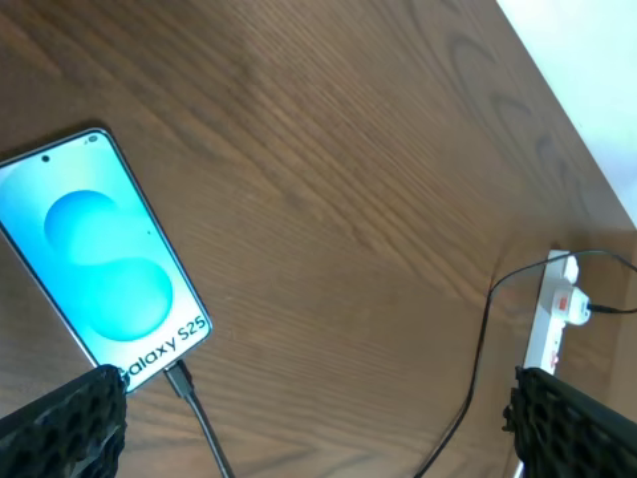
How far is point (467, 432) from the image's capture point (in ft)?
1.760

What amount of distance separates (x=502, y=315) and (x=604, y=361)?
48.7cm

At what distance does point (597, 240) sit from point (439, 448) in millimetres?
557

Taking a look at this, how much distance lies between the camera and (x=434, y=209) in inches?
18.10

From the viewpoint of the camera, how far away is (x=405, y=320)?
1.445ft

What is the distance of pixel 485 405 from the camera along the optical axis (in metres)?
0.560

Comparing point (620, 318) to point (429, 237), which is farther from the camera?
point (620, 318)

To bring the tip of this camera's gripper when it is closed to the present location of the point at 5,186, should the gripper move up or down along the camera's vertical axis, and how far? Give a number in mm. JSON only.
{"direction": "up", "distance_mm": 60}

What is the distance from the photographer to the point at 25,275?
0.740ft

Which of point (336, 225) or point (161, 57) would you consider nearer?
point (161, 57)

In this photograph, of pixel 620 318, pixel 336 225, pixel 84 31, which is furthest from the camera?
pixel 620 318

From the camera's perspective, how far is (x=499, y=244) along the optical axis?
560 mm

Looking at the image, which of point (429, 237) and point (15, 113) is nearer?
point (15, 113)

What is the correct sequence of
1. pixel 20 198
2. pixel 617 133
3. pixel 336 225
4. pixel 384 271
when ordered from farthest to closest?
pixel 617 133, pixel 384 271, pixel 336 225, pixel 20 198

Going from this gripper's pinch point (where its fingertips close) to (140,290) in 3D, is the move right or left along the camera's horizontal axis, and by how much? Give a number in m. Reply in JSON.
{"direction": "left", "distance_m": 0.105}

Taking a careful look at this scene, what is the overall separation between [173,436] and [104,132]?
0.198 m

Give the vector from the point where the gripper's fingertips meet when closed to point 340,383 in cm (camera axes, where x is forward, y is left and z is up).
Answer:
(28.9, -2.1, -9.4)

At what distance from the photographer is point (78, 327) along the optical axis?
0.237m

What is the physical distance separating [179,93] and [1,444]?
0.814ft

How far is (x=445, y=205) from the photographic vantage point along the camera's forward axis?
0.472 meters

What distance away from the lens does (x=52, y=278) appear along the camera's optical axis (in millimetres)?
227

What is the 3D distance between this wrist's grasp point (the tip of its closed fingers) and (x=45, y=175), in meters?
0.200

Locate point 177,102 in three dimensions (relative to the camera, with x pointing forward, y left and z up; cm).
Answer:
(27.3, 9.0, 8.6)

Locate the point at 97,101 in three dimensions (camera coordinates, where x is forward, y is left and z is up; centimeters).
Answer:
(24.3, 12.5, 7.8)

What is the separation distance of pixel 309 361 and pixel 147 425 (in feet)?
0.440

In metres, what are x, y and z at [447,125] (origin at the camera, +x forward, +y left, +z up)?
(0.467, -0.140, 0.123)

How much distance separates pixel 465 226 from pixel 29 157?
0.427m
